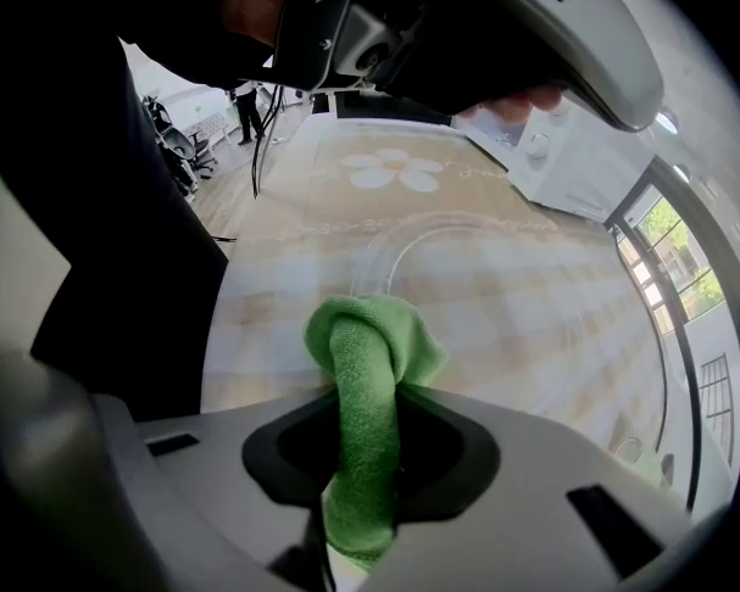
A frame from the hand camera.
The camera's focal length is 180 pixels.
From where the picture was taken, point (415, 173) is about 10.5 inches away.
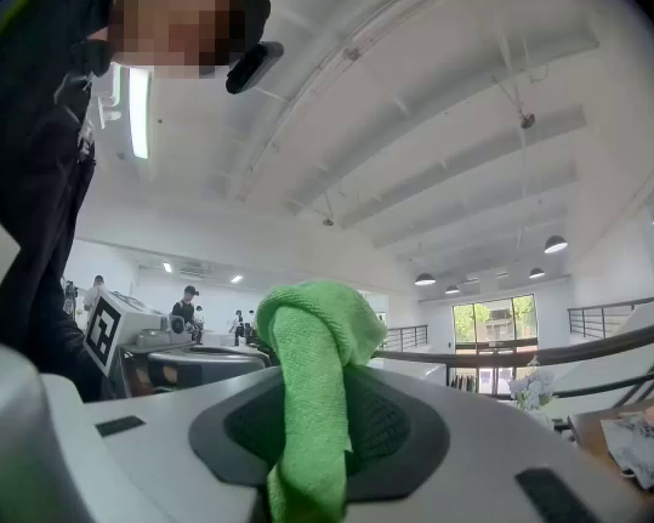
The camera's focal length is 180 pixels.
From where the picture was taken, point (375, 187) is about 132.4 inches away.
